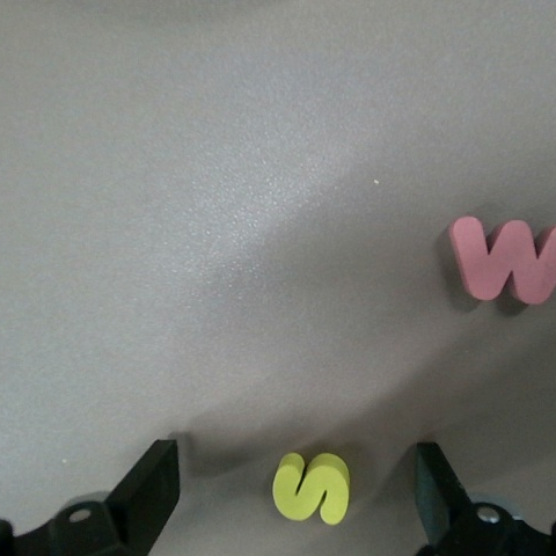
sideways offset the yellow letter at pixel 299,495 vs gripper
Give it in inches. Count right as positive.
0.1
